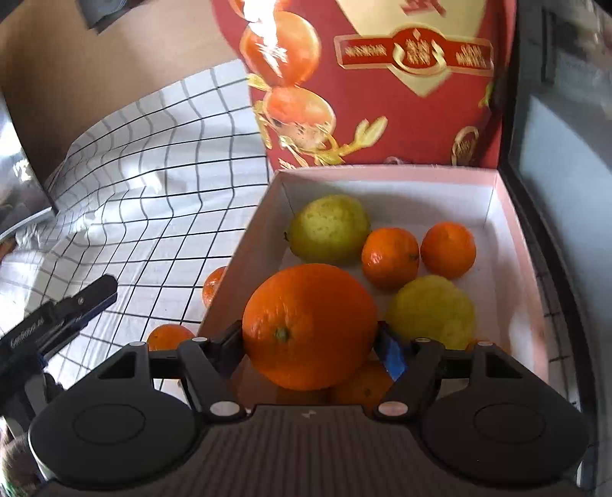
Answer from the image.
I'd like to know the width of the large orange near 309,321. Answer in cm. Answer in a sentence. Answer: The breadth of the large orange near 309,321 is about 6 centimetres.
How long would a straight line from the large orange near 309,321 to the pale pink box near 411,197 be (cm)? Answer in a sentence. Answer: Measured in 3D, the distance from the large orange near 309,321 to the pale pink box near 411,197 is 17 centimetres.
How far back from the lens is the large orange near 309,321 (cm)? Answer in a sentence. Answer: The distance from the camera to the large orange near 309,321 is 11 centimetres.
